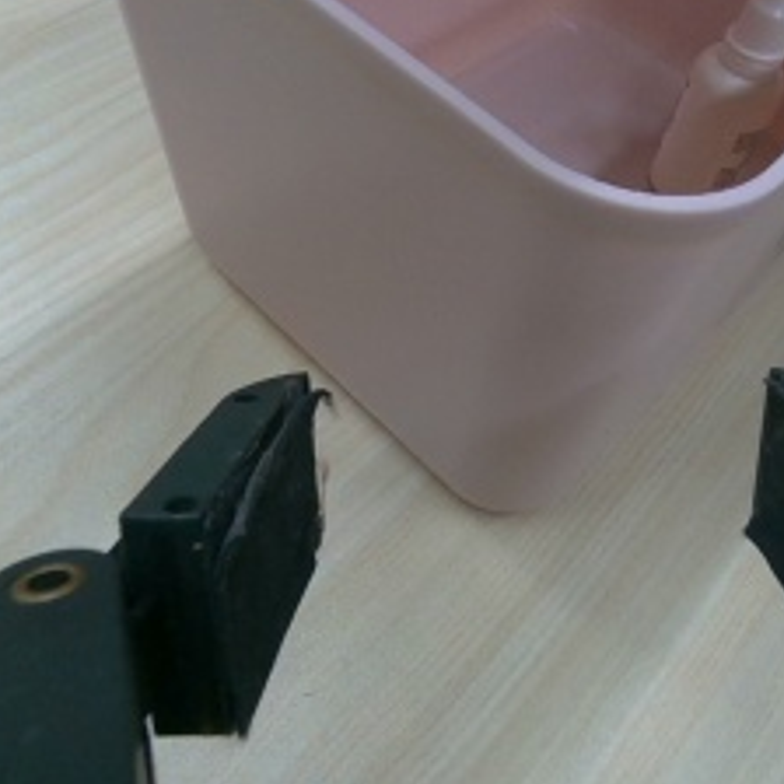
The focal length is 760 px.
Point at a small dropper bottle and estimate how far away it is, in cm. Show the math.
Position in the image: (733, 85)
Edges: (694, 61), (779, 103)
Apparent size = √((779 - 694)² + (103 - 61)²) = 95 px
Physical size ≈ 3.0 cm
Depth = focal length × physical size / apparent size = 760 × 3.0 / 95 = 24.0 cm
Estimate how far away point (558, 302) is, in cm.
12.0
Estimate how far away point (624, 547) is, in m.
0.208
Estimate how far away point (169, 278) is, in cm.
23.5
